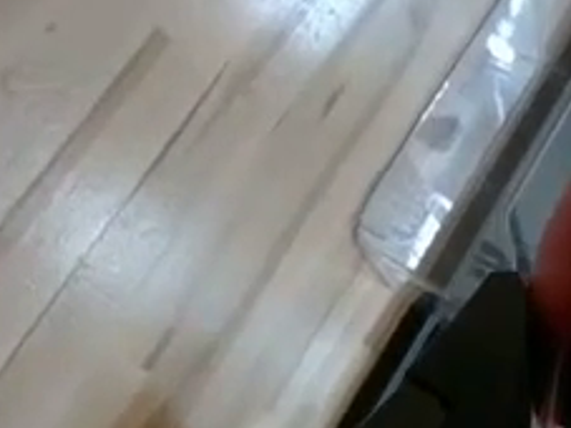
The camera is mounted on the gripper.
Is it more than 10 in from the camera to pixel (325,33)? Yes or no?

yes

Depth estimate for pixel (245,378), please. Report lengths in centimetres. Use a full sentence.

Along the camera's viewing axis, pixel (245,378) is 48.6 cm out.

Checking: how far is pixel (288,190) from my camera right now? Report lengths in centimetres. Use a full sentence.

The distance from the camera to pixel (288,190) is 42.5 cm.

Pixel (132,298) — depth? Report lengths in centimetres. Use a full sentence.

The distance from the camera to pixel (132,298) is 36.7 cm.

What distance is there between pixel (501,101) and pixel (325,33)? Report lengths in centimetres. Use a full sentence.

Taking depth into account, pixel (501,101) and pixel (325,33) are 26.8 cm apart.

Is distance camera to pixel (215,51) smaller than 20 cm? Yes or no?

no

